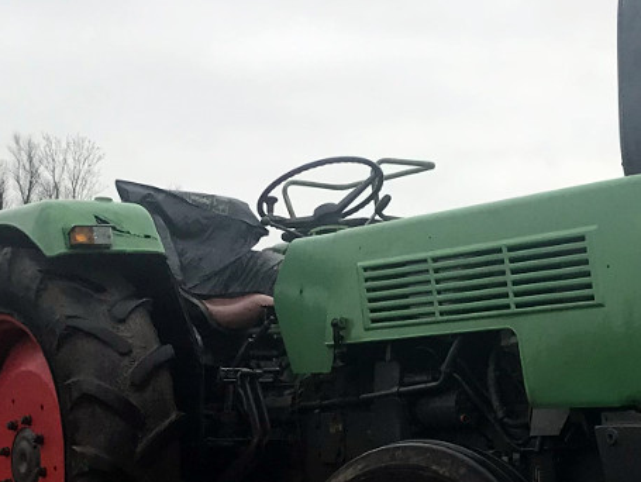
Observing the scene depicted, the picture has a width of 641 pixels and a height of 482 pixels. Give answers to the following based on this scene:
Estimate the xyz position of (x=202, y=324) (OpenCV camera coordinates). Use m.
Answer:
(-0.49, 0.35, 5.68)

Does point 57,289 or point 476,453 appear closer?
point 476,453

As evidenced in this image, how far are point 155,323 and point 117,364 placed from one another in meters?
0.46

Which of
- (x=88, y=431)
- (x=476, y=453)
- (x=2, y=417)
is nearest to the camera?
(x=476, y=453)

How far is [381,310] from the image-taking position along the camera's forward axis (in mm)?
4845

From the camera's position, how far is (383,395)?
4.84 metres

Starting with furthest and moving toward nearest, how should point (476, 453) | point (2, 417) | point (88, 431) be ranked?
point (2, 417) > point (88, 431) > point (476, 453)

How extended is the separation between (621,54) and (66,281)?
221cm

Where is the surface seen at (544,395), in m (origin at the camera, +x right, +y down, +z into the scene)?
(0.71, 0.49, 4.24)

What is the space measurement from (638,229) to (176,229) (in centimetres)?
268

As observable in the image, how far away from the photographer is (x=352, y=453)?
5.04 meters

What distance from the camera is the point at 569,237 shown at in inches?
167

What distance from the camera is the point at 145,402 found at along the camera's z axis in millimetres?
4753

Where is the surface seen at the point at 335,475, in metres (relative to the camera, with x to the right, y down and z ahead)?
(0.05, 0.72, 4.14)

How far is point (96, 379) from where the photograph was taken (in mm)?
4751

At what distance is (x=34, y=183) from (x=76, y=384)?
3680cm

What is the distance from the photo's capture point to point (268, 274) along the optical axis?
601 cm

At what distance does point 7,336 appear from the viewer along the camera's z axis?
5.64 meters

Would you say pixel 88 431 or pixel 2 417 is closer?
pixel 88 431

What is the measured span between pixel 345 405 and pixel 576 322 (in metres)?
1.18

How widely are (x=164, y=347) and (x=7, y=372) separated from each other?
107 centimetres

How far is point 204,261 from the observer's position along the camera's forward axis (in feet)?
20.2

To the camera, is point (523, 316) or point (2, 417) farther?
point (2, 417)
